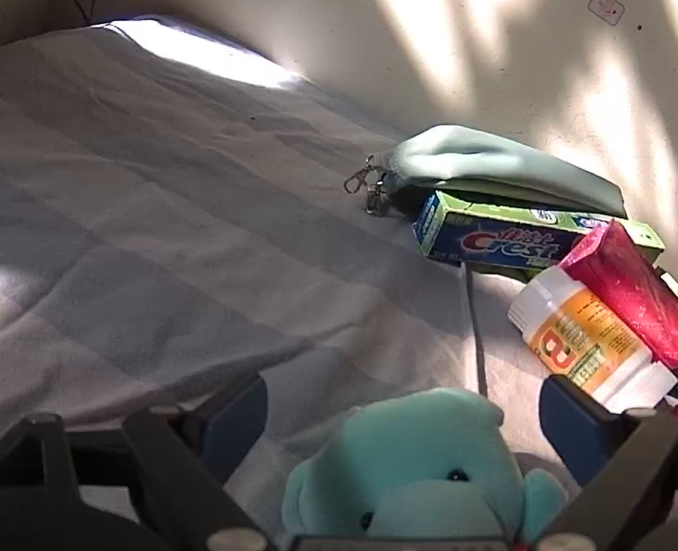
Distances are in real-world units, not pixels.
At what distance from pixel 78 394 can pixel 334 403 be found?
0.353 ft

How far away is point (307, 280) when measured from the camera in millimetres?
296

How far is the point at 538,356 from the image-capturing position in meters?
0.325

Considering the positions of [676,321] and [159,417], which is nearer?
[159,417]

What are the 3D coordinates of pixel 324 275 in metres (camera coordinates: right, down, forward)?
(-0.008, 0.000, 0.305)

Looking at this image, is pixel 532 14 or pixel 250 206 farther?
pixel 532 14

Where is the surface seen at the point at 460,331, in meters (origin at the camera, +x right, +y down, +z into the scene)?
(0.069, 0.032, 0.314)

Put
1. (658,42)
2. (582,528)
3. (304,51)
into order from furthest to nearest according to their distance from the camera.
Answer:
1. (304,51)
2. (658,42)
3. (582,528)

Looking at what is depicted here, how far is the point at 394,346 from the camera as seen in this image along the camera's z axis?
0.282m

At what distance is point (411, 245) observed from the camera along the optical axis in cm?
36.9

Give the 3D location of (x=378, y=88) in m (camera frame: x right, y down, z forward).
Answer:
(0.038, -0.190, 0.550)

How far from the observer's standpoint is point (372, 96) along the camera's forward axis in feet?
1.819

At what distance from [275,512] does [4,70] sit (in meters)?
0.335

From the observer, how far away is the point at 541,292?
312 mm

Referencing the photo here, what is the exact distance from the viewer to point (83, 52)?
0.386 m

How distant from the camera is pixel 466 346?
0.305m

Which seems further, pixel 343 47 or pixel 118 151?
pixel 343 47

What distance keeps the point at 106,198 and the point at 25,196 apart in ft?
0.149

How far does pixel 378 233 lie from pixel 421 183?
0.043 metres

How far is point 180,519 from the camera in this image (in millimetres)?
68

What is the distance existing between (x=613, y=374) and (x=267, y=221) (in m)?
0.214

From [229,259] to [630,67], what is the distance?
0.436m

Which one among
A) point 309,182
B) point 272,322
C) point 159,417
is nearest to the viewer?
point 159,417
